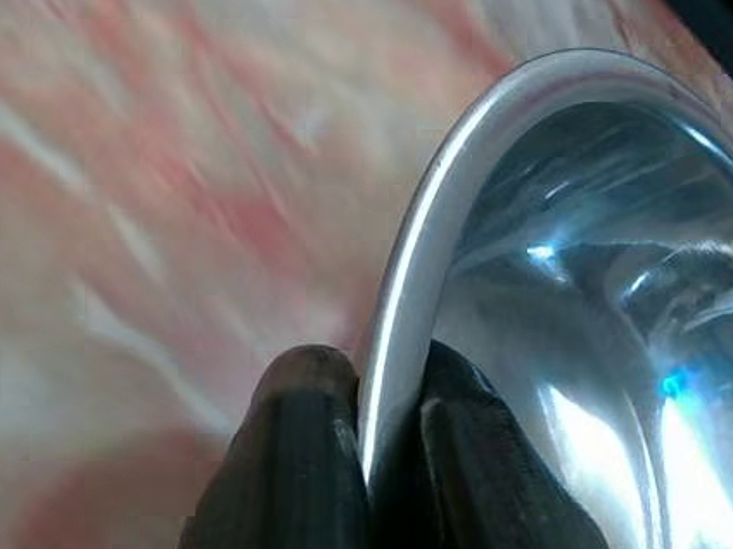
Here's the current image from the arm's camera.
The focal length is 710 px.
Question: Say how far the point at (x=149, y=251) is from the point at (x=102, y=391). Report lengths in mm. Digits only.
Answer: 46

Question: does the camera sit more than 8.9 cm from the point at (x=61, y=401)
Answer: yes

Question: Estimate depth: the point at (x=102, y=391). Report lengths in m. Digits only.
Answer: 0.166

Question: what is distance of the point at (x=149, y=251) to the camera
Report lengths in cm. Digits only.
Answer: 19.5

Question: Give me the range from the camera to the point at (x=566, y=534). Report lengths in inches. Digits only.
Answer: 2.4

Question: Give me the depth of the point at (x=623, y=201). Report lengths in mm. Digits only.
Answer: 157

